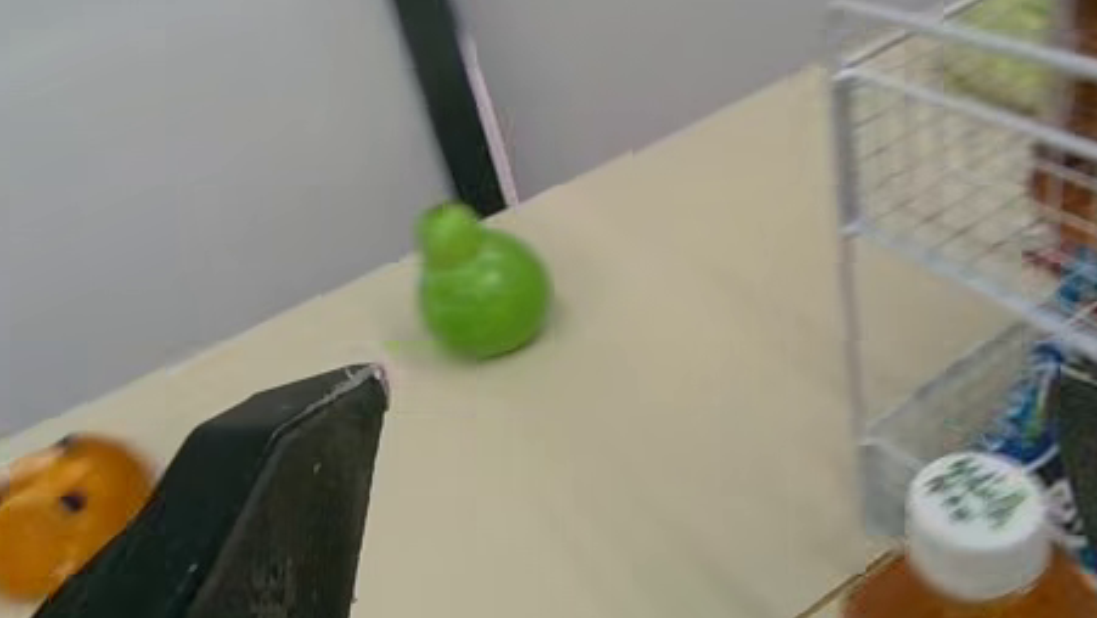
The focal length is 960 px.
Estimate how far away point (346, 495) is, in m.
0.09
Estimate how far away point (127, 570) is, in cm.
6.2
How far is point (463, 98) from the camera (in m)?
0.79
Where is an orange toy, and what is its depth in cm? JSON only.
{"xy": [40, 521], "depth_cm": 43.3}
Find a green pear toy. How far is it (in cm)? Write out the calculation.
Location: (482, 295)
Opposite edges: (485, 227), (485, 356)
Size in pixels = 356 − 227 = 129 px
True size ≈ 7.0 cm
Distance = focal length × true size ÷ size in pixels = 960 × 7.0 ÷ 129 = 52.1 cm
